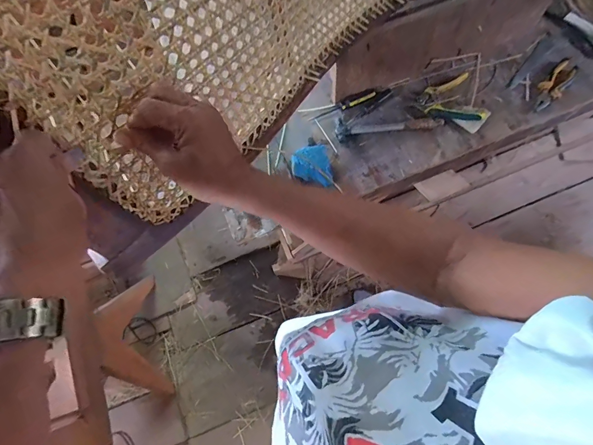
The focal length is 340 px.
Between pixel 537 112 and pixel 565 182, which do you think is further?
pixel 565 182

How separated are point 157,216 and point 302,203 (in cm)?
19.8

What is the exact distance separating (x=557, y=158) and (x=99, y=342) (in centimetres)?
173.5

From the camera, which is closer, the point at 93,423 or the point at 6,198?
the point at 6,198

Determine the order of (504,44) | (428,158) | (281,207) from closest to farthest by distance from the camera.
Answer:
(281,207) → (428,158) → (504,44)

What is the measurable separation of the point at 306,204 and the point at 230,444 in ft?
4.03

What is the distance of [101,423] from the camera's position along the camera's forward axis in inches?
34.57

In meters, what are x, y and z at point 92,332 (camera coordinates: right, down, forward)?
(-0.561, 0.303, 0.924)

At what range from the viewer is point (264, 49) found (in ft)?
1.45

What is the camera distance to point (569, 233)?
131.7 cm

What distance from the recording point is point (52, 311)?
0.20 metres

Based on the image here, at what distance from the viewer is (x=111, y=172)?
0.35m

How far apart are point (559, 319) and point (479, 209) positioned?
1.72 meters

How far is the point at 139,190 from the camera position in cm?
38.1

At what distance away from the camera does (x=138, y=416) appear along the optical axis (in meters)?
1.22

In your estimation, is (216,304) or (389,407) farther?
(216,304)

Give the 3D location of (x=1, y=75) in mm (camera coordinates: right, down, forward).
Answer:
(-218, -109, 249)

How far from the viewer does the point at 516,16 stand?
0.75m

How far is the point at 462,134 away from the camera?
737mm

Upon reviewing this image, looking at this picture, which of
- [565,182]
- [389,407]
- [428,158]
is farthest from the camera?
[565,182]

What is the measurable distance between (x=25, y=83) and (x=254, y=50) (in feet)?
0.83

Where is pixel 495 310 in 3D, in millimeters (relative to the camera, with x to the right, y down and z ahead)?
(177, 78, 298)

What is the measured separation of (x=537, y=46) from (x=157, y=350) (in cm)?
150.8
